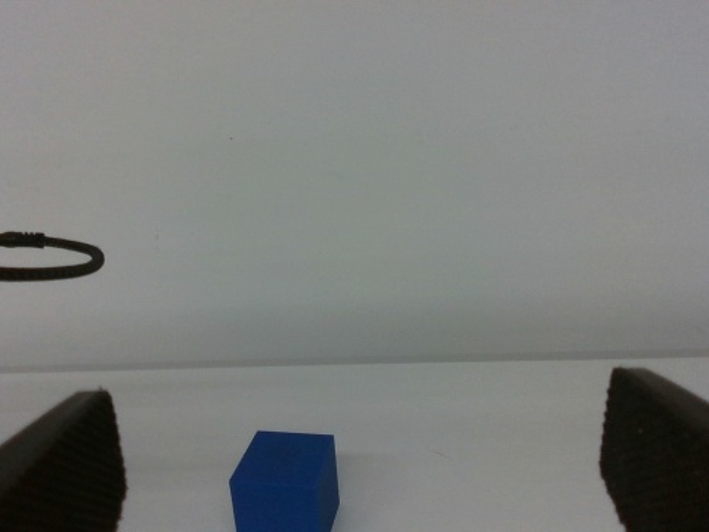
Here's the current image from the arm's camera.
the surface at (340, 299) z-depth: 25.7 in
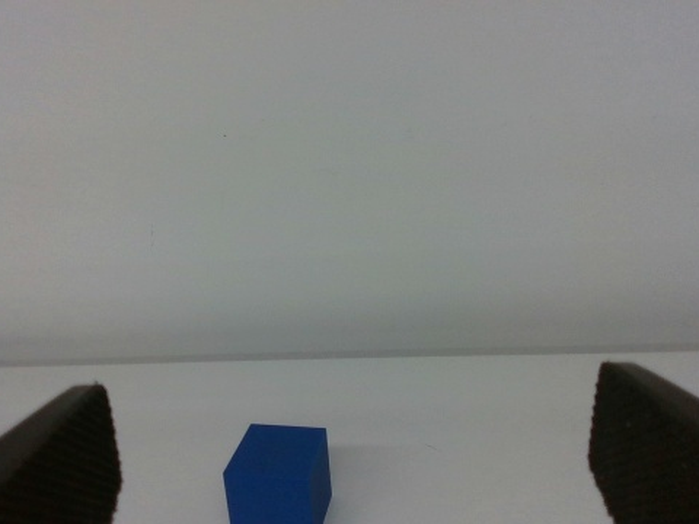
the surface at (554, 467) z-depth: 17.6 in
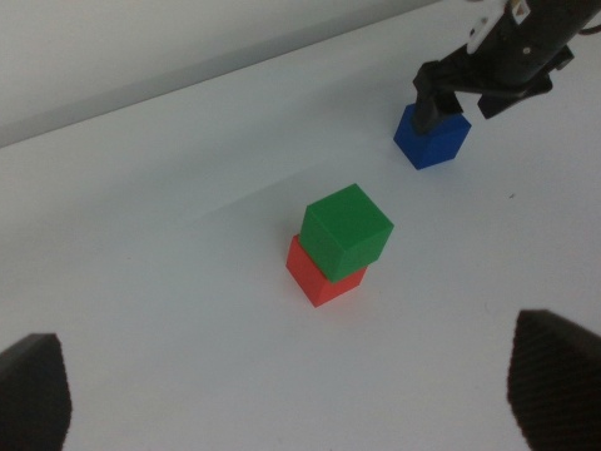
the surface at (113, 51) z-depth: 24.9 in
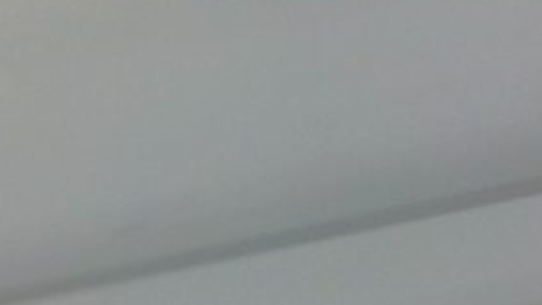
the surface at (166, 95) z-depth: 23.7 in
